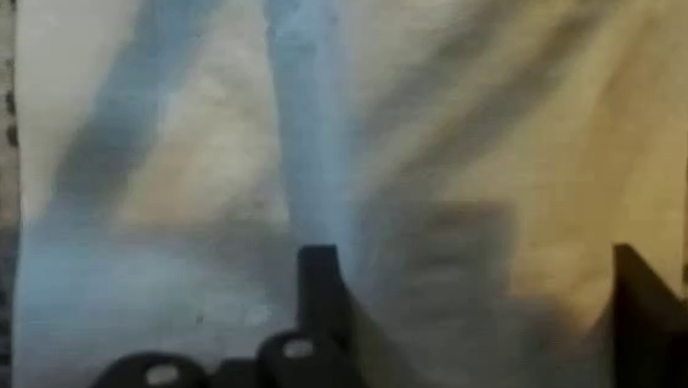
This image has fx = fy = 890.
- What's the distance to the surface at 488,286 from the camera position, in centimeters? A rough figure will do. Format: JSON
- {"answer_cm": 16}
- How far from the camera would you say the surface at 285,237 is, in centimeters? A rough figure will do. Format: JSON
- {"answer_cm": 17}
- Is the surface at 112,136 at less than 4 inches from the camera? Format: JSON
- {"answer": false}
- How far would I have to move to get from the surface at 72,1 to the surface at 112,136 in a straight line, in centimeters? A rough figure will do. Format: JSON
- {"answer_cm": 3}
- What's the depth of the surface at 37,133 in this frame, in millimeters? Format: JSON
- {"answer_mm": 177}
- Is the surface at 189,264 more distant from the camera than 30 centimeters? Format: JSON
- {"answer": false}
